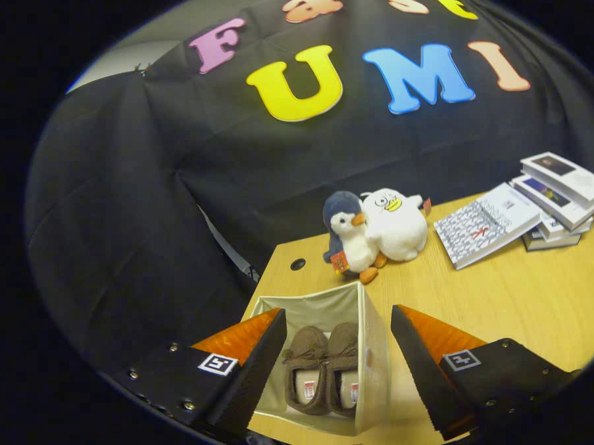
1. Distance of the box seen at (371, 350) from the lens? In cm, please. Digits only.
22
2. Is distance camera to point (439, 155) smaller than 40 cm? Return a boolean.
False
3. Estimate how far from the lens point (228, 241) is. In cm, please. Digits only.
108
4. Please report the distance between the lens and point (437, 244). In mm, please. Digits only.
456
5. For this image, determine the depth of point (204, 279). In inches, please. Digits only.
36
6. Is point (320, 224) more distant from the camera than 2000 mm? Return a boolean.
False
